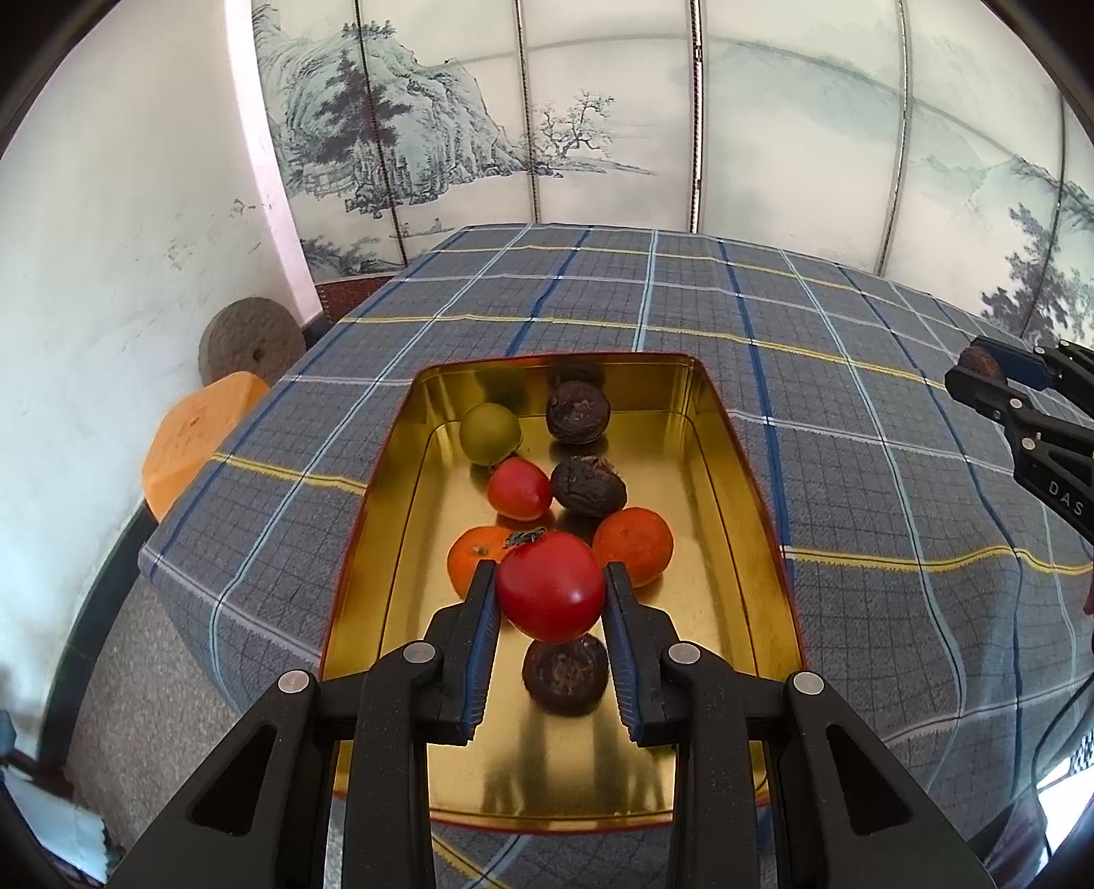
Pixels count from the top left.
The red tomato at <548, 578> width in inches? Digits only. Answer: 1
How far into the scene is the green fruit, counting from the camera in inches? Digits only. Answer: 9
Which is farther from the spot the photo was taken from, the red tomato at <548, 578> or the orange stool? Answer: orange stool
